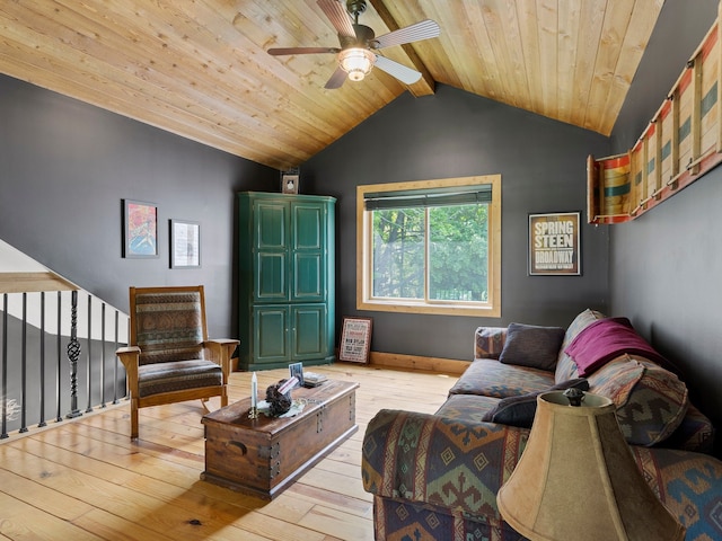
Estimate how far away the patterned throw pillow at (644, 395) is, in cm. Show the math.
Edges: (615, 358), (671, 435)
Actual size ≈ 30.1 cm
Apparent size = √((671 − 615)² + (435 − 358)²) = 95 px
Focal length ≈ 410 px
Depth = focal length × actual size / apparent size = 410 × 30.1 / 95 = 129.9 cm
